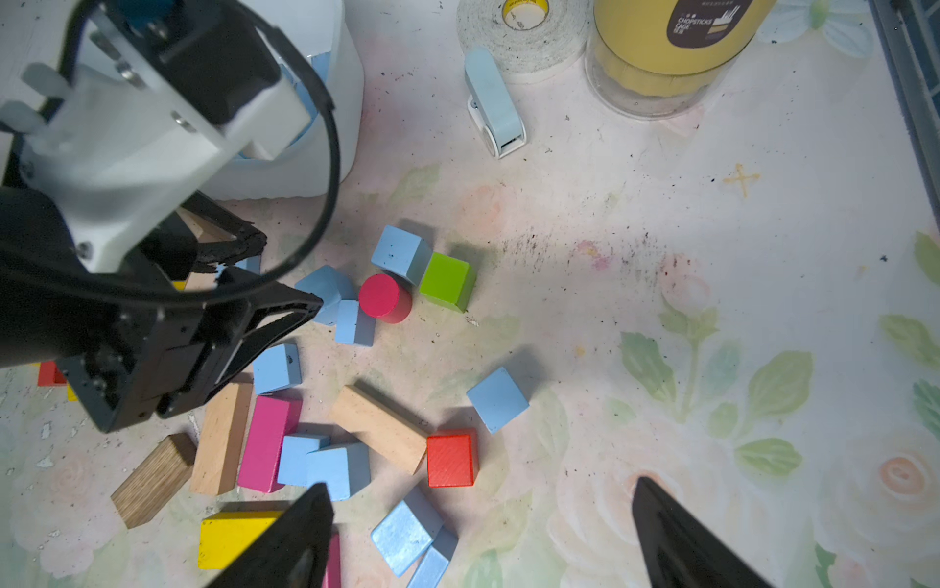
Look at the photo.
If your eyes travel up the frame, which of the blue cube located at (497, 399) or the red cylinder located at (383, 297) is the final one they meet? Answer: The red cylinder
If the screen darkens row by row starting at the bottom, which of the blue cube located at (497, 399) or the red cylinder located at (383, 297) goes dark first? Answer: The blue cube
